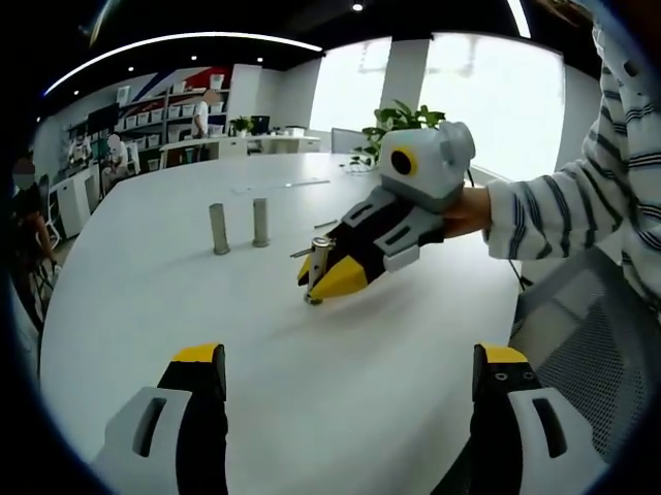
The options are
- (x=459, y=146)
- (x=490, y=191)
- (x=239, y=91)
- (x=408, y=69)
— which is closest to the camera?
(x=459, y=146)

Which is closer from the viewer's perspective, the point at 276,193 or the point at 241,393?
the point at 241,393

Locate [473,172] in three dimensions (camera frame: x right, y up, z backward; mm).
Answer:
(1425, 883, -2012)

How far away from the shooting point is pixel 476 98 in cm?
168.7

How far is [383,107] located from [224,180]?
2.860m

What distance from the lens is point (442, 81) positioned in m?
1.882

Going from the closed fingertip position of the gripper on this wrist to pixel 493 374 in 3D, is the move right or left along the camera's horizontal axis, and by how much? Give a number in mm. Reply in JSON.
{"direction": "right", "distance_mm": 59}

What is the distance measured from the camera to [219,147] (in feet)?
7.309

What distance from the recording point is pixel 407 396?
0.142 m

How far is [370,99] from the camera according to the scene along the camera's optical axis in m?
2.763

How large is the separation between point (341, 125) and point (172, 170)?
3.305 metres

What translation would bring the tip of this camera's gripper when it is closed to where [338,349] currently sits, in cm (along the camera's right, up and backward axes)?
(-0.9, -2.5, -6.0)

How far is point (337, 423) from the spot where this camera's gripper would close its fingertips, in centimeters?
6.2

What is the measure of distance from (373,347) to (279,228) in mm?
243

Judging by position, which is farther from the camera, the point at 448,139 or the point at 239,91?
the point at 239,91

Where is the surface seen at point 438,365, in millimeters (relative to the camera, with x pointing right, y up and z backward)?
(86, -105, -169)

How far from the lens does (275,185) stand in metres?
0.552

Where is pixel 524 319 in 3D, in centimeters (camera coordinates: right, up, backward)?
(29.3, -11.0, -25.6)

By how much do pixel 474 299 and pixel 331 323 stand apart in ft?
0.659

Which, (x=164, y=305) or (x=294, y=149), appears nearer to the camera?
(x=164, y=305)

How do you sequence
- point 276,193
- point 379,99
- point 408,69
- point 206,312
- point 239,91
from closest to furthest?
point 206,312 < point 276,193 < point 408,69 < point 379,99 < point 239,91

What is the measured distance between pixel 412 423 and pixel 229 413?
134 millimetres

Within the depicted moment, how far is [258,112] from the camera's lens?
4256 mm

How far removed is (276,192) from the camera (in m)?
0.501

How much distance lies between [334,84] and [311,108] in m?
0.767

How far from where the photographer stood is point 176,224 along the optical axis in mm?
305

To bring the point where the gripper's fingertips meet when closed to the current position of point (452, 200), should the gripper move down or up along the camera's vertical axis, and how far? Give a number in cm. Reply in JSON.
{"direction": "up", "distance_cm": 10.9}
